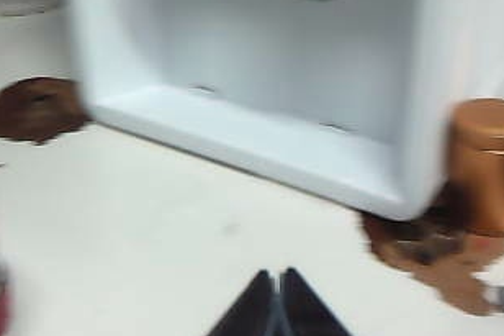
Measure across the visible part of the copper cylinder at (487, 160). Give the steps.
Physical size ≈ 7.8 cm
Opposite edges: (480, 234), (494, 98)
Size in the image = √((494 - 480)² + (234 - 98)²) = 137 px
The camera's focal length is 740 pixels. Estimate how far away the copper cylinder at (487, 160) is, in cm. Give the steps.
Depth = focal length · physical size / size in the image = 740 · 7.8 / 137 = 42.1 cm
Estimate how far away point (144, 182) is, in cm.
46.4
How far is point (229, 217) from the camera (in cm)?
43.2
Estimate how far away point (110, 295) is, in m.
0.373
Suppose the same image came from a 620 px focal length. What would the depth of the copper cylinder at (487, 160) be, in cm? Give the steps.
Depth = focal length · physical size / size in the image = 620 · 7.8 / 137 = 35.3 cm
